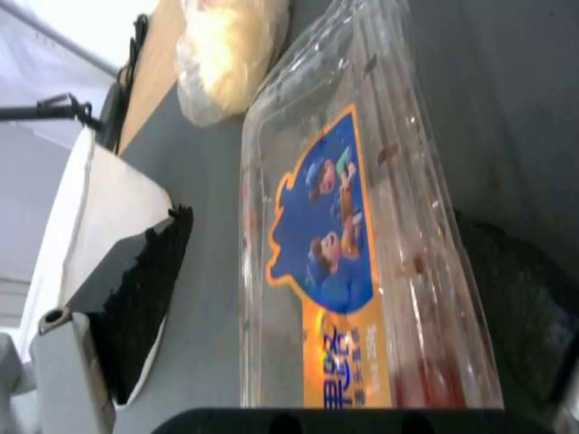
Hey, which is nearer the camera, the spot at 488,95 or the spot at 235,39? The spot at 488,95.
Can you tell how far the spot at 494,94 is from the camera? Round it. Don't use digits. Twelve centimetres.
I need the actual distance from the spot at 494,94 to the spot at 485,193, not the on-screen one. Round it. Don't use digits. Three centimetres.
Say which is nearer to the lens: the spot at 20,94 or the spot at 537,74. The spot at 537,74.
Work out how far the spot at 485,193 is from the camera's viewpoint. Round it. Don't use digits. Twelve centimetres.
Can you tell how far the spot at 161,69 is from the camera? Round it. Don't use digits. Fifty-two centimetres.
